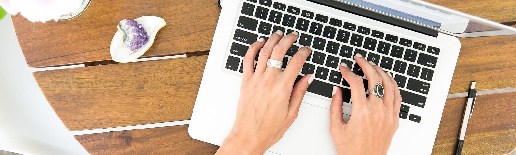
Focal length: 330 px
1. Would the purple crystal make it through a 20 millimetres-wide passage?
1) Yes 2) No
2
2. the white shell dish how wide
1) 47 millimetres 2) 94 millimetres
1
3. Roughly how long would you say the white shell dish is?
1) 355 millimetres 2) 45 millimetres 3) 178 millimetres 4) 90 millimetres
4
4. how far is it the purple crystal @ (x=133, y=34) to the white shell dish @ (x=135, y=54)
30 millimetres
